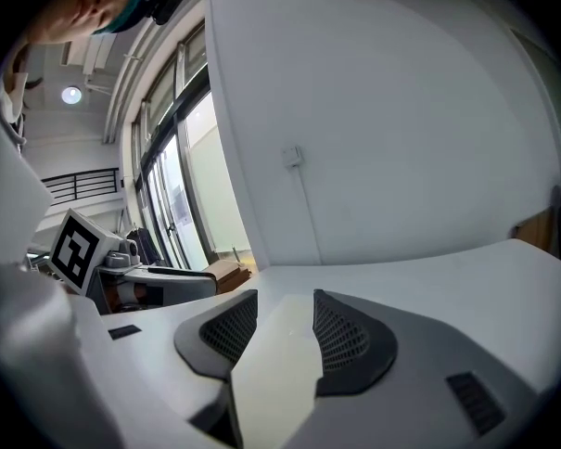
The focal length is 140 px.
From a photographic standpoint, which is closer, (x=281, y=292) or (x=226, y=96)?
(x=281, y=292)

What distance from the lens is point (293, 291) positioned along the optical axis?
481mm

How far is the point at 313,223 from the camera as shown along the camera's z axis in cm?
60.8

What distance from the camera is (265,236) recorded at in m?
0.73

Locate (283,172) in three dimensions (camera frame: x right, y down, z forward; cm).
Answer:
(1.2, -23.8, 61.2)

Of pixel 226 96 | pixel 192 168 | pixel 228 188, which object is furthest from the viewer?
pixel 192 168

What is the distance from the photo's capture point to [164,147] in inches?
61.91

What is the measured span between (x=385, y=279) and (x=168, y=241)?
9.191 feet

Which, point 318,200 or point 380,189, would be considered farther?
point 318,200

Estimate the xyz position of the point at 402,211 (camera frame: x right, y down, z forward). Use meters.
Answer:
(0.465, -0.049, 0.431)

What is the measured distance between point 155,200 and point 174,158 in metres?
1.09

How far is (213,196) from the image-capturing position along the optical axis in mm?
1271

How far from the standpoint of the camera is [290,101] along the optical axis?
1.660 ft

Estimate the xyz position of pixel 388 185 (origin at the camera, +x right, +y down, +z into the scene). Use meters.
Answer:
(0.406, -0.146, 0.436)

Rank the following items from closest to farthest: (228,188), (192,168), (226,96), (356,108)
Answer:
(356,108) → (226,96) → (228,188) → (192,168)

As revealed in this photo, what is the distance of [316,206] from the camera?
586 mm

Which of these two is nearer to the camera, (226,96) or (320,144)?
(320,144)

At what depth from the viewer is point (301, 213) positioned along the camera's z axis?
62.2 centimetres

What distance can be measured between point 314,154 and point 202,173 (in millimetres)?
1237

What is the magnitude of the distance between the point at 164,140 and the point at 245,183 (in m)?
1.97

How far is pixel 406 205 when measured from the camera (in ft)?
1.38

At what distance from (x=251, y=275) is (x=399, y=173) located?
864 millimetres

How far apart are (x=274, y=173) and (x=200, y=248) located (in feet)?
4.65
